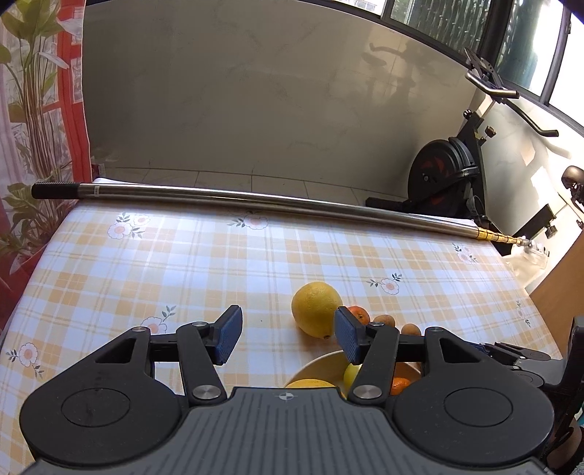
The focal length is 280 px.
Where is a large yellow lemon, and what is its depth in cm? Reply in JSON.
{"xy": [315, 304], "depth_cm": 27.4}
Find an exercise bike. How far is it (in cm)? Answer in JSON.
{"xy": [447, 185], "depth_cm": 111.6}
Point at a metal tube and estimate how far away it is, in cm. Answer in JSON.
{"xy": [124, 192], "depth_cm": 39.2}
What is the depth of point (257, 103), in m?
1.205
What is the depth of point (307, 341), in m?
0.294
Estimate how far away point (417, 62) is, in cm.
107.5
